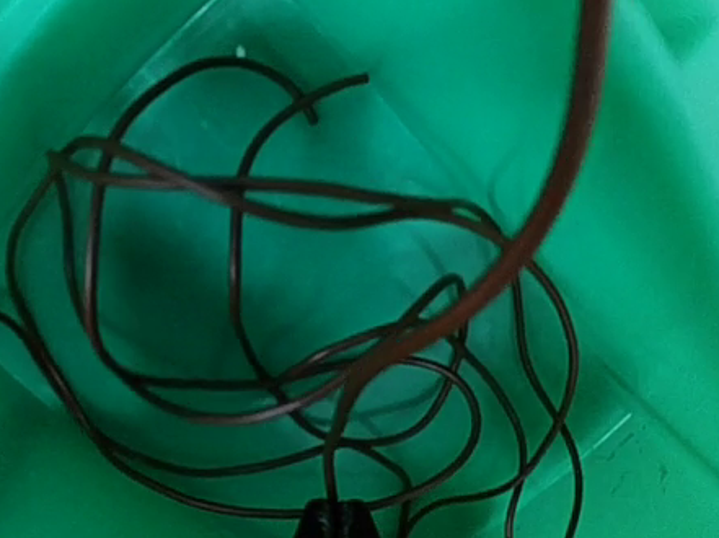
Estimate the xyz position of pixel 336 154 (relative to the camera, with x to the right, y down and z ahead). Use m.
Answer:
(-0.004, -0.021, 0.102)

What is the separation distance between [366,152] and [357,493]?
8.3 centimetres

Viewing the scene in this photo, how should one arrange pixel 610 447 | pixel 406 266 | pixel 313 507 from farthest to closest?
pixel 610 447 → pixel 406 266 → pixel 313 507

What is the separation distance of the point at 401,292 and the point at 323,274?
0.017 metres

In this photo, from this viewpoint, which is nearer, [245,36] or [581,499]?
[245,36]

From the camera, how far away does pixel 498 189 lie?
3.43 inches

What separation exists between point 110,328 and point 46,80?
59 millimetres

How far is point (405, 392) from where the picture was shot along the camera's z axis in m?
0.121

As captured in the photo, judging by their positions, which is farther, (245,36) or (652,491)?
(652,491)

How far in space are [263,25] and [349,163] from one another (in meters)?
0.030

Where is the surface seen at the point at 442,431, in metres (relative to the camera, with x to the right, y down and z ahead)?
(0.020, 0.039, 0.127)

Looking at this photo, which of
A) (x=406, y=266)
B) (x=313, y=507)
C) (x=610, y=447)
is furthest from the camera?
(x=610, y=447)

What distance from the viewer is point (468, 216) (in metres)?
0.108

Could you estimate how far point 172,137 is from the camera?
9.6cm

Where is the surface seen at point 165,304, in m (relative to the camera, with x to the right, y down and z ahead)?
(-0.039, 0.007, 0.106)

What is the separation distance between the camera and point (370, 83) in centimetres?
9.7

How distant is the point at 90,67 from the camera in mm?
71

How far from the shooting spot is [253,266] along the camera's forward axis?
0.107m

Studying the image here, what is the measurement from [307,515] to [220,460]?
0.138 feet

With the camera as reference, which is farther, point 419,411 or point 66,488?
point 419,411

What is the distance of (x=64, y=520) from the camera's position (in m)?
0.091

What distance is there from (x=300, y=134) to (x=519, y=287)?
0.056m

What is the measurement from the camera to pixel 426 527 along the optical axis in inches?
5.41
